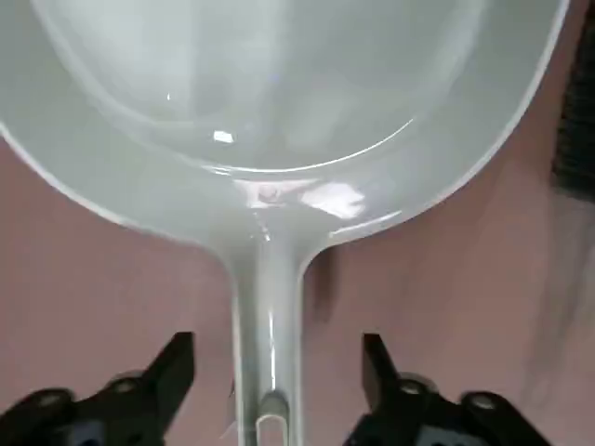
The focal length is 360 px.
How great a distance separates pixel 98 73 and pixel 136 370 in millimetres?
191

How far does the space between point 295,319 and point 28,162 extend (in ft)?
0.396

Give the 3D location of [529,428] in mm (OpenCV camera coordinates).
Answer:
(55, 48, 85)

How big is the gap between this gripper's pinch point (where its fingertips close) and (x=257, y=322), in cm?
1.4

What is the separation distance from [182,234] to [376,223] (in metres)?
0.084

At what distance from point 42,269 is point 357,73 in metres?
0.213

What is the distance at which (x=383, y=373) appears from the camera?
4.39 inches

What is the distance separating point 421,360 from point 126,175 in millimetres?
221

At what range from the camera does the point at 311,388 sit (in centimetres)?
26.1

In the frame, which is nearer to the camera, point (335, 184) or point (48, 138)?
point (48, 138)

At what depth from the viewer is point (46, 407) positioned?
0.305ft

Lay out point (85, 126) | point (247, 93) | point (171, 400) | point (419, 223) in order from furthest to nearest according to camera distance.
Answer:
point (419, 223), point (247, 93), point (85, 126), point (171, 400)

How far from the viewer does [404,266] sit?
0.222 metres

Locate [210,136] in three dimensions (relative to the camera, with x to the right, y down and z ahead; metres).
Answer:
(-0.045, -0.047, 0.184)

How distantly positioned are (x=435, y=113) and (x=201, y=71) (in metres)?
0.114

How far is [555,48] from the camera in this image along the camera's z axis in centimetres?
17.4

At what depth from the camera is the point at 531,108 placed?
18.5 centimetres

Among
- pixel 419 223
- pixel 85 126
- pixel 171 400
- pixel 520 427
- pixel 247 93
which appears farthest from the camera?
pixel 419 223

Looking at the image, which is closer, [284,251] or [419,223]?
[284,251]

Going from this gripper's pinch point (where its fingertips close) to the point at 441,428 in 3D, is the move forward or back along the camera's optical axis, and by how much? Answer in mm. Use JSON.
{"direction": "back", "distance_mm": 63}

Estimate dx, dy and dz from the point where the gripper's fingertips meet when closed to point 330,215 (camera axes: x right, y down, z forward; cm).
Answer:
(2.3, -5.7, 1.5)

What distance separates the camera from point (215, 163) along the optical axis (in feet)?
0.610

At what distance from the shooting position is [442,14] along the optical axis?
0.163 m

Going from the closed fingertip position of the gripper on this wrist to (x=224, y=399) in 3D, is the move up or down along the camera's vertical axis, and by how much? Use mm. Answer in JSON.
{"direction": "down", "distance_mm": 75}

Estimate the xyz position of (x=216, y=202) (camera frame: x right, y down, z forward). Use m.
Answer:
(-0.040, -0.013, 0.175)

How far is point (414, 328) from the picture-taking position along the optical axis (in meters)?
0.242
